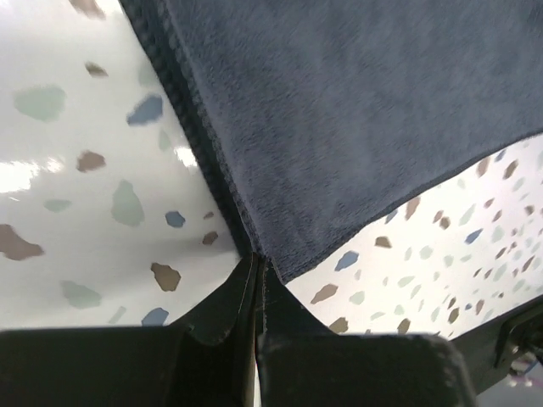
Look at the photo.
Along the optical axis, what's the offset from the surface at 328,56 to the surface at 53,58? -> about -36 millimeters
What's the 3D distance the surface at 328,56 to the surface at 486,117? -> about 122 millimeters
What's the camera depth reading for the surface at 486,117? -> about 203 millimeters
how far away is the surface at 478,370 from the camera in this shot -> about 383 millimeters
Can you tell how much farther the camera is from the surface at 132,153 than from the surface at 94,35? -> about 20 millimeters
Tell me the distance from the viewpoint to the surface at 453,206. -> about 248 millimeters
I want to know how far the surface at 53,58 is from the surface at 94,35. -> about 16 millimeters
